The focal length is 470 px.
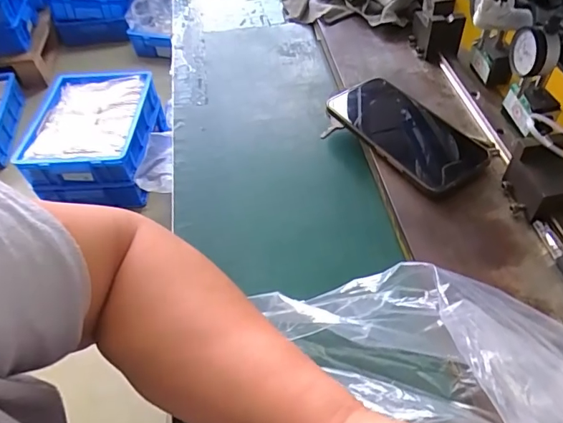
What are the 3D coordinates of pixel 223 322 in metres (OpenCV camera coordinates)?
(-0.035, 0.066, 0.289)

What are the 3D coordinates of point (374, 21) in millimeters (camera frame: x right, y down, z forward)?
(118, -240, 568)

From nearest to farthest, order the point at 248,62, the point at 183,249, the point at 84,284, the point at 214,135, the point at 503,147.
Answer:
the point at 84,284, the point at 183,249, the point at 503,147, the point at 214,135, the point at 248,62

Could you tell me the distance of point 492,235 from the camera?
36.8cm

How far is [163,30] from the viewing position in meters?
1.94

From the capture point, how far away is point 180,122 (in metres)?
0.52

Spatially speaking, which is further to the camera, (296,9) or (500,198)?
(296,9)

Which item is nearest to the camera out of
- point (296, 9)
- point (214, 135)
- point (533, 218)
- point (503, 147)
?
point (533, 218)

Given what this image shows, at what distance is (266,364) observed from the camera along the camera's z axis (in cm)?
26.7

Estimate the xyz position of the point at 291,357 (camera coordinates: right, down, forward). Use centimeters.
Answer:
(0.6, 8.3, 27.2)

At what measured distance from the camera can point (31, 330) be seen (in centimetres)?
26.1

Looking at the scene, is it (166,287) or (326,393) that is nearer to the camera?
(326,393)

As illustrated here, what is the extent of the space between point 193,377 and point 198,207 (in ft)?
0.63

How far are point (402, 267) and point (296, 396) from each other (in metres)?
0.10

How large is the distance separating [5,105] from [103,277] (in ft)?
6.13

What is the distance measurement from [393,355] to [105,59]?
2115 mm

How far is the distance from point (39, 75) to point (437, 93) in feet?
6.25

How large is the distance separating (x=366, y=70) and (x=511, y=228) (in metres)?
0.24

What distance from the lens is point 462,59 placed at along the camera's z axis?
51.5 centimetres

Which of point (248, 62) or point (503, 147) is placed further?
point (248, 62)

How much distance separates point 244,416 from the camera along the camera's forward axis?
261 mm

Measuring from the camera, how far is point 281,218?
43.7 centimetres

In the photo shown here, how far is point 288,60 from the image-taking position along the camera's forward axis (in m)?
0.58
